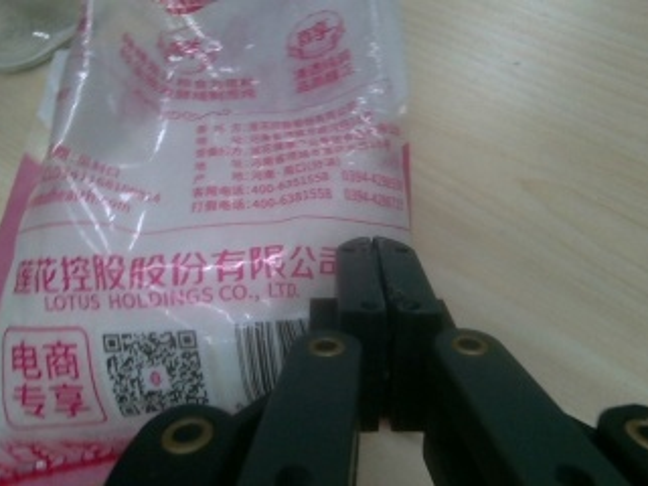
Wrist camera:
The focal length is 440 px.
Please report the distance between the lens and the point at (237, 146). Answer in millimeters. Around 159 millimeters.
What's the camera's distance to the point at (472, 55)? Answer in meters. 0.221 meters or so.
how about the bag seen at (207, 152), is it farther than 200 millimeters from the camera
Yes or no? No.
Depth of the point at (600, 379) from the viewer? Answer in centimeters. Approximately 14.5 centimeters.
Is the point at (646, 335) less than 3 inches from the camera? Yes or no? No.
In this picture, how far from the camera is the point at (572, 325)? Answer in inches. 6.1 inches or so.
